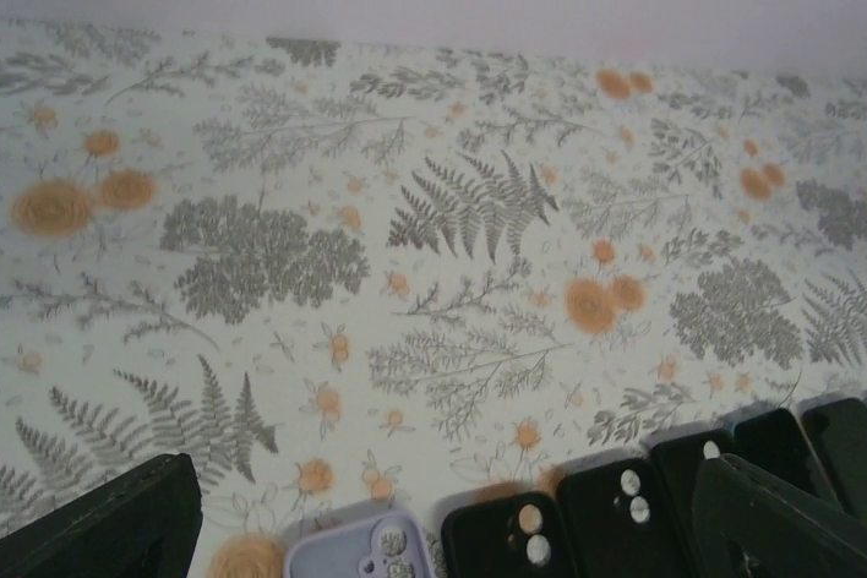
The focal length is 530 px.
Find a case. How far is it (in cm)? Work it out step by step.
Position in the image: (369, 554)
Edges: (292, 549), (425, 549)
Size in pixels = 425 − 292 = 133 px
True size ≈ 7.3 cm
Depth = focal length × true size ÷ size in pixels = 530 × 7.3 ÷ 133 = 29.1 cm
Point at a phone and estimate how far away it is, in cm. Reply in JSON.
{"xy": [506, 544], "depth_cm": 31.1}
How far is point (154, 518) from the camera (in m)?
0.08
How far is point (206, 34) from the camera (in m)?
0.40
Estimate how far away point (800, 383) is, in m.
0.45
